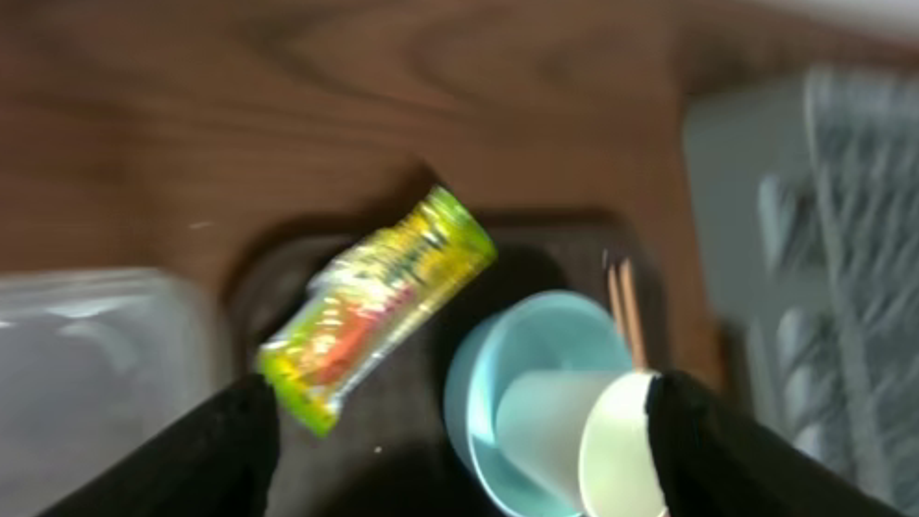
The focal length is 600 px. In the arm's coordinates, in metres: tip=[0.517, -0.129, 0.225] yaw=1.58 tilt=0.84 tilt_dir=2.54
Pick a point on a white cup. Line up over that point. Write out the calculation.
White cup: pixel (571, 419)
Where the gripper would land: (195, 339)
Error right in the picture: about 0.163 m
Error up in the picture: about -0.036 m
Picture right, in the arm's axes = (cos(yaw), sin(yaw)) = (cos(1.58), sin(1.58)) = (-0.009, 1.000)
Picture up, in the arm's axes = (-sin(yaw), cos(yaw)) = (-1.000, -0.009)
Move = error right * picture right + error up * picture up = 0.163 * (-0.009, 1.000) + (-0.036) * (-1.000, -0.009) = (0.035, 0.163) m
Goal = tip + move = (0.517, -0.129) + (0.035, 0.163) = (0.552, 0.034) m
Length of the move = sqrt(0.035^2 + 0.163^2) = 0.167 m
Already lined up (within 0.02 m)? 0.167 >= 0.02, so no
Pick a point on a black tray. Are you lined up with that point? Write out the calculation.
Black tray: pixel (382, 473)
Where the gripper would land: (195, 339)
Error right in the picture: about 0.101 m
Error up in the picture: about -0.071 m
Picture right, in the arm's axes = (cos(yaw), sin(yaw)) = (cos(1.58), sin(1.58)) = (-0.009, 1.000)
Picture up, in the arm's axes = (-sin(yaw), cos(yaw)) = (-1.000, -0.009)
Move = error right * picture right + error up * picture up = 0.101 * (-0.009, 1.000) + (-0.071) * (-1.000, -0.009) = (0.070, 0.102) m
Goal = tip + move = (0.517, -0.129) + (0.070, 0.102) = (0.587, -0.027) m
Length of the move = sqrt(0.070^2 + 0.102^2) = 0.124 m
Lined up (within 0.02 m)? 0.124 >= 0.02, so no
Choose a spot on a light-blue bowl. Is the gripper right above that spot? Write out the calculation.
Light-blue bowl: pixel (554, 334)
Where the gripper would land: (195, 339)
Error right in the picture: about 0.208 m
Error up in the picture: about 0.002 m
Picture right, in the arm's axes = (cos(yaw), sin(yaw)) = (cos(1.58), sin(1.58)) = (-0.009, 1.000)
Picture up, in the arm's axes = (-sin(yaw), cos(yaw)) = (-1.000, -0.009)
Move = error right * picture right + error up * picture up = 0.208 * (-0.009, 1.000) + 0.002 * (-1.000, -0.009) = (-0.004, 0.208) m
Goal = tip + move = (0.517, -0.129) + (-0.004, 0.208) = (0.513, 0.079) m
Length of the move = sqrt((-0.004)^2 + 0.208^2) = 0.208 m
Lined up (within 0.02 m)? 0.208 >= 0.02, so no
